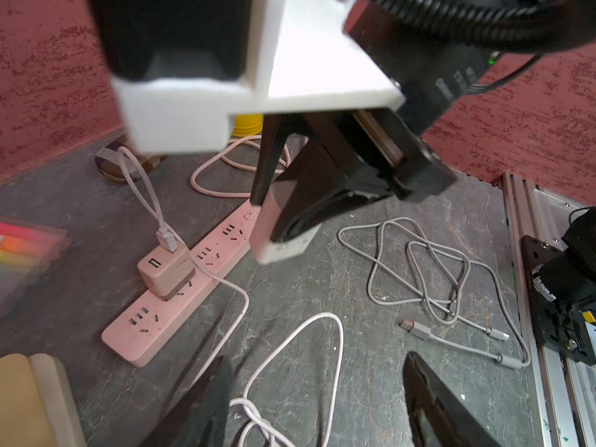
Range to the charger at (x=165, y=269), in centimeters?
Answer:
24.9 centimeters, roughly.
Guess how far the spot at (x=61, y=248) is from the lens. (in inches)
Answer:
I'd say 12.8 inches.
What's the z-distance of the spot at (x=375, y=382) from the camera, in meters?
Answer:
The spot at (x=375, y=382) sits about 0.275 meters away.
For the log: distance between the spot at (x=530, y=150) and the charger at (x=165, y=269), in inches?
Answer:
About 28.7 inches apart.
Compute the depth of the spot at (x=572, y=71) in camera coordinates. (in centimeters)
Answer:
Estimated at 43.7 centimeters.
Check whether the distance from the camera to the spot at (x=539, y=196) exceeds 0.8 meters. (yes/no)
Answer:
No.
